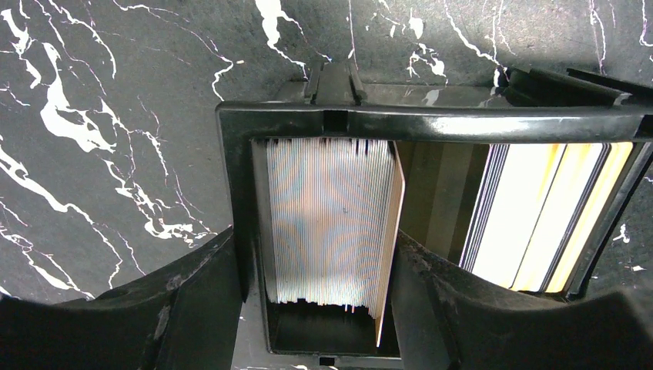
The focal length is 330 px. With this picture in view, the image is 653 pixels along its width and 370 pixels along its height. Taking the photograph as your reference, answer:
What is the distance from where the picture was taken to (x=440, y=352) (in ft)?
0.257

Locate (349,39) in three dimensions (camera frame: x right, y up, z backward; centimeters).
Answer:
(1.3, 7.0, -15.6)

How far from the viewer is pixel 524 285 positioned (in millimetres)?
168

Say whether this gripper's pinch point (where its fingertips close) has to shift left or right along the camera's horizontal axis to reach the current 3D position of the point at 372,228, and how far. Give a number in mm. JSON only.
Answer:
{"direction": "right", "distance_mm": 23}

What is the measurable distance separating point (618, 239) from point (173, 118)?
0.908 ft

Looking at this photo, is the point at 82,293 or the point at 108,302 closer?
the point at 108,302

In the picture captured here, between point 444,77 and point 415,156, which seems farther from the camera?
point 444,77

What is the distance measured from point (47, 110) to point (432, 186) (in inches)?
8.00

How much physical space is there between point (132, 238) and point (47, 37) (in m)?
0.122

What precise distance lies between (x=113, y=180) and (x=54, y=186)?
1.54 inches

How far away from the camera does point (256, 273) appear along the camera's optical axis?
138 millimetres

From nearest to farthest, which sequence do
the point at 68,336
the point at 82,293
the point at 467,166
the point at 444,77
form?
the point at 68,336 < the point at 467,166 < the point at 444,77 < the point at 82,293

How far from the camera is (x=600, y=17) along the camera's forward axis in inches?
5.82

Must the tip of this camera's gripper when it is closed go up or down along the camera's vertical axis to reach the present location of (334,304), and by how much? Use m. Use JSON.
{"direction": "down", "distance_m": 0.039}

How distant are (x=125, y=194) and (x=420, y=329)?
0.611ft

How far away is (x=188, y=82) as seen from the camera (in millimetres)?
168

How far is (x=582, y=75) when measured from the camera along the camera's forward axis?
149 mm

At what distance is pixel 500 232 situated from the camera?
153mm

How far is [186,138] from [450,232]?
146mm

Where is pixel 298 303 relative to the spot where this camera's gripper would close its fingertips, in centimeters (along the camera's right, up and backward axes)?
(-0.9, -3.9, -1.5)

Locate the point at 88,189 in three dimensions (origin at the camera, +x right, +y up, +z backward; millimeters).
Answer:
(-141, -1, -201)

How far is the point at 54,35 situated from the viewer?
159mm

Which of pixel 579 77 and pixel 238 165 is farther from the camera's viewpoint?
pixel 579 77

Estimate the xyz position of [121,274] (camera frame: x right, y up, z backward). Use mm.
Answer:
(-142, -61, -235)

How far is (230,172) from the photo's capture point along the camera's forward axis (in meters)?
0.115

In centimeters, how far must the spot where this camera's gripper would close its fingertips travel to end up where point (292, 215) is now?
2.0

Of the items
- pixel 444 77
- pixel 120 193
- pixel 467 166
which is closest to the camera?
pixel 467 166
